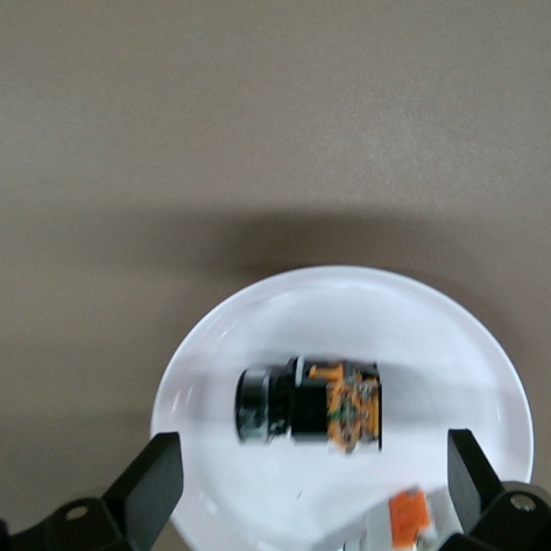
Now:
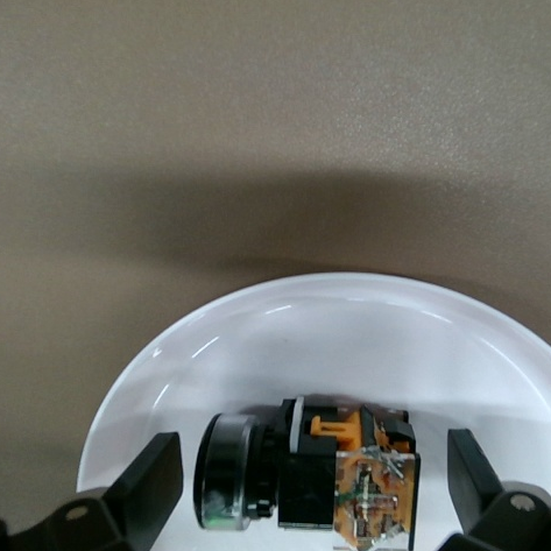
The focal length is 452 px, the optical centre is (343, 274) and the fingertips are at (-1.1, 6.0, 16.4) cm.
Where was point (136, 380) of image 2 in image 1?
[190, 349]
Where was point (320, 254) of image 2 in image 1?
[310, 257]
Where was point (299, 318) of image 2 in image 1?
[298, 301]
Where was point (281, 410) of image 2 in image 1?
[289, 362]
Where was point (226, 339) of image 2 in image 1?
[248, 319]
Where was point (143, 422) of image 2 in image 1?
[195, 380]
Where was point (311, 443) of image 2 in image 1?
[310, 382]
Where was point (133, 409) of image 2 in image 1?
[187, 372]
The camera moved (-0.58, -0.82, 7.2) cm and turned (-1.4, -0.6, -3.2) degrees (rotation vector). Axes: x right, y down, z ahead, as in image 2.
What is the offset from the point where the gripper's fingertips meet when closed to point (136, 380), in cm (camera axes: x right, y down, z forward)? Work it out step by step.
Same point in image 1: (190, 349)
Lens distortion: small
Corrected for the turn = (190, 349) rotated by (1.4, 0.6, 3.2) degrees = (192, 329)
Shift in x = 192 − 136 = 56 px
Pixels from centre = 192 − 343 = -151 px
Depth = (focal length × move right − pixels from centre × move ahead) / shift = (452 × (-0.58) − (-151) × 7.2) / 56 = (-262.16 − (-1087.2)) / 56 = 825.04 / 56 = 14.7 cm
Right of the camera = (x − centre x) × depth / focal length = (136 − 343) × 14.7 / 452 = -6.7 cm
Down from the camera = (y − centre y) × depth / focal length = (380 − 274) × 14.7 / 452 = 3.4 cm
From the fingertips = (right, down, depth) − fingertips = (-6.7, 3.4, 14.7) − (-1.1, 6.0, 16.4) = (-5.6, -2.6, -1.7) cm
Between the fingers? no
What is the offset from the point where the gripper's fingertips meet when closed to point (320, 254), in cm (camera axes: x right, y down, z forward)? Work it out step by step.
Same point in image 1: (310, 257)
Lens distortion: small
Corrected for the turn = (310, 257) rotated by (1.4, 0.6, 3.2) degrees = (316, 244)
Shift in y = 244 − 254 = -10 px
Pixels from centre = 244 − 274 = -30 px
Depth = (focal length × move down − pixels from centre × move ahead) / shift = (452 × (-0.82) − (-30) × 7.2) / (-10) = (-370.64 − (-216)) / (-10) = -154.64 / (-10) = 15.5 cm
Right of the camera = (x − centre x) × depth / focal length = (320 − 343) × 15.5 / 452 = -0.8 cm
Down from the camera = (y − centre y) × depth / focal length = (254 − 274) × 15.5 / 452 = -0.7 cm
From the fingertips = (right, down, depth) − fingertips = (-0.8, -0.7, 15.5) − (-1.1, 6.0, 16.4) = (0.3, -6.7, -0.9) cm
Between the fingers? no
